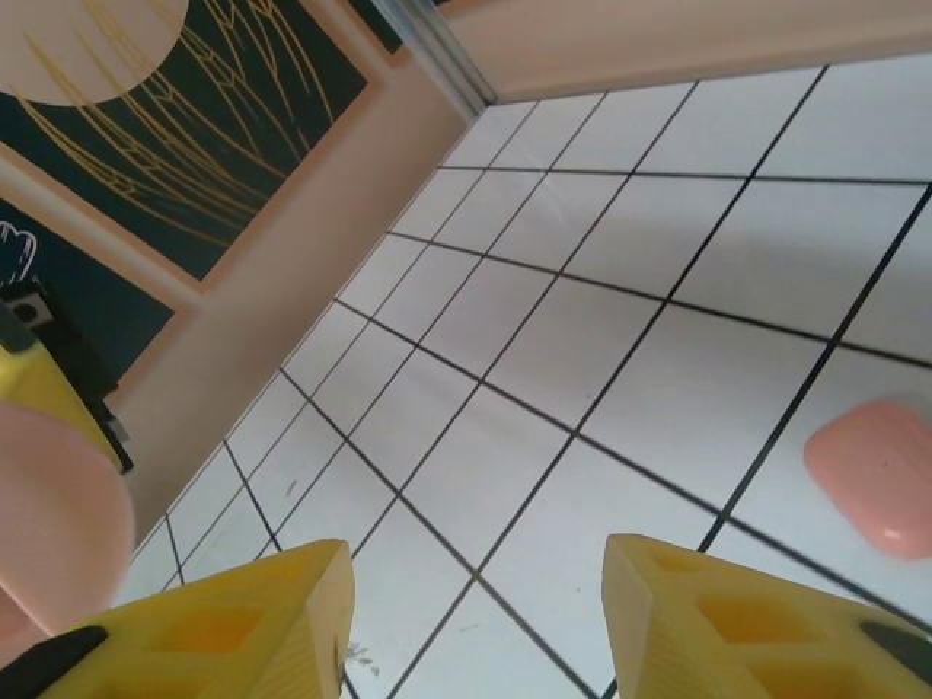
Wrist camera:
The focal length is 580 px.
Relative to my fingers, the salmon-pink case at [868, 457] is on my right.
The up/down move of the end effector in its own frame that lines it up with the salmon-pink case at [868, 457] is 62 mm down.
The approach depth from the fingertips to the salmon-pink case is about 113 mm.
